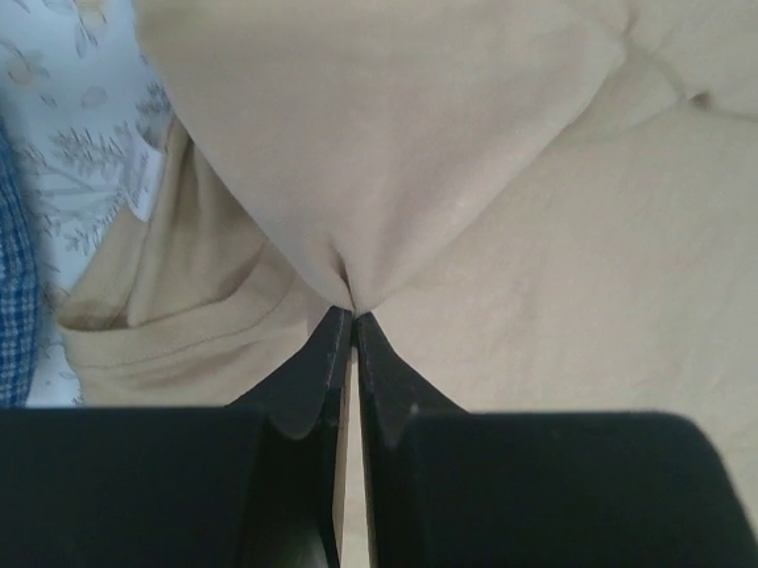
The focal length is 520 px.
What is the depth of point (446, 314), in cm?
24.2
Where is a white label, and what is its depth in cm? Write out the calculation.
Location: (145, 162)
Edges: (134, 216), (149, 143)
Size in pixels = √((149 − 134)² + (216 − 143)²) = 75 px
True size ≈ 3.0 cm
Distance from the camera = focal length × true size ÷ size in pixels = 520 × 3.0 ÷ 75 = 20.8 cm
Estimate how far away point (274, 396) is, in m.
0.083
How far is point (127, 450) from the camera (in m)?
0.031
